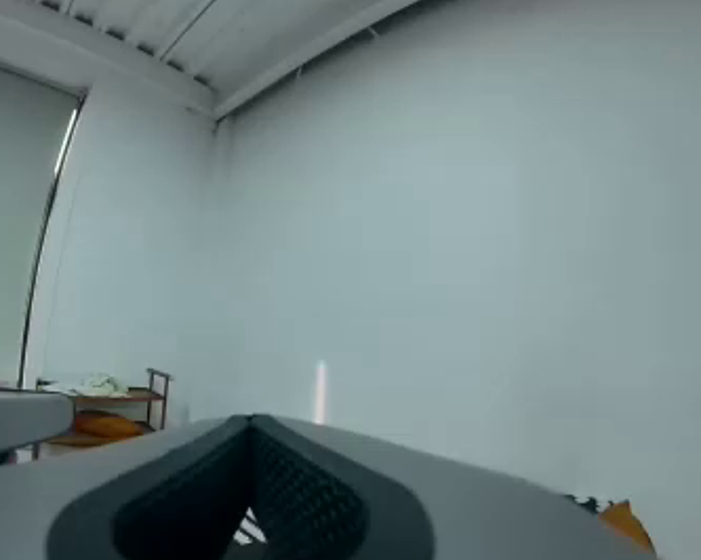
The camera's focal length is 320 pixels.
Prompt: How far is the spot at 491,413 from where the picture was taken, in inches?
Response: 42.3 in.

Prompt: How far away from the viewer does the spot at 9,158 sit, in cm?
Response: 102.7 cm.

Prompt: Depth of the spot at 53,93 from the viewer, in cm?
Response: 120.9 cm.

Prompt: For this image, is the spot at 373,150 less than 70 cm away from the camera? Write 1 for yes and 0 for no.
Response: 0

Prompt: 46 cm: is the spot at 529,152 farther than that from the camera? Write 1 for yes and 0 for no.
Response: 1

